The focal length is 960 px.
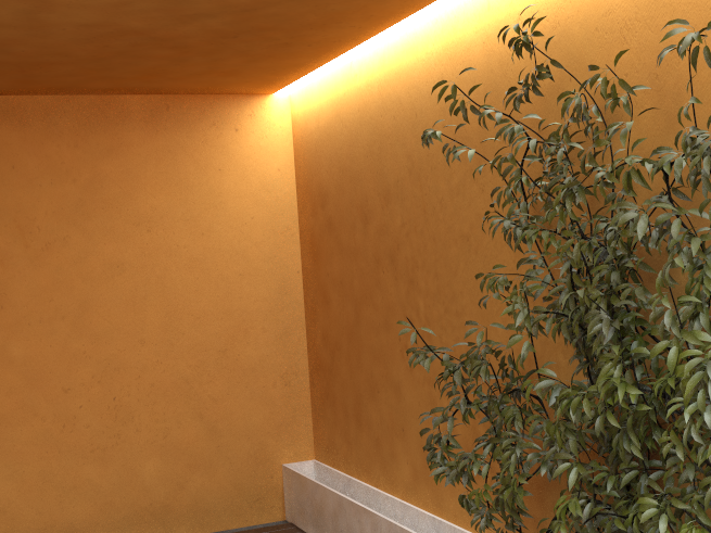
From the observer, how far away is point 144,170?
6.39 meters

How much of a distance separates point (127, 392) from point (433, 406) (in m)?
2.26

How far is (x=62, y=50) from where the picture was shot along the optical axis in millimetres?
4970

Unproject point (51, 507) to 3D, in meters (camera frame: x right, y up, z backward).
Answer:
(-1.97, -1.56, -6.09)

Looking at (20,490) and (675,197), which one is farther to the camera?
(20,490)

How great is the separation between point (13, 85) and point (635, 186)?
12.6 feet

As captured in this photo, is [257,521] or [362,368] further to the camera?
[257,521]

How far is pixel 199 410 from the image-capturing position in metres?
6.50

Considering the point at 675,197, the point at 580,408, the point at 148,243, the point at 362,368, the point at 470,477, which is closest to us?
the point at 580,408

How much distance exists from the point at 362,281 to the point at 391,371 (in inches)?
24.5

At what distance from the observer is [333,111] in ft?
20.1

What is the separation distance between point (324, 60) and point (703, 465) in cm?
346

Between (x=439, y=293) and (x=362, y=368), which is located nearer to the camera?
(x=439, y=293)

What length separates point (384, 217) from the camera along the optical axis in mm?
5546

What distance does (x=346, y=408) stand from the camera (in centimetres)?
624

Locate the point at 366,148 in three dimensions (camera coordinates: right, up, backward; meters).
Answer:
(0.06, 0.69, -5.71)

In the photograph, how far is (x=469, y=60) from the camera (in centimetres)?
461

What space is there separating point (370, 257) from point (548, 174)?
85.4 inches

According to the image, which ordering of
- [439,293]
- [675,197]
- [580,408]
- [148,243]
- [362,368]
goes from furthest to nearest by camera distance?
[148,243]
[362,368]
[439,293]
[675,197]
[580,408]

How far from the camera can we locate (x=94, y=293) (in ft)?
20.5

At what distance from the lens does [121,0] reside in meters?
4.15

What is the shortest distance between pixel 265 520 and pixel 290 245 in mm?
1944

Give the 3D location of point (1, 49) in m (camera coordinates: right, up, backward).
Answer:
(-1.79, 1.10, -4.84)
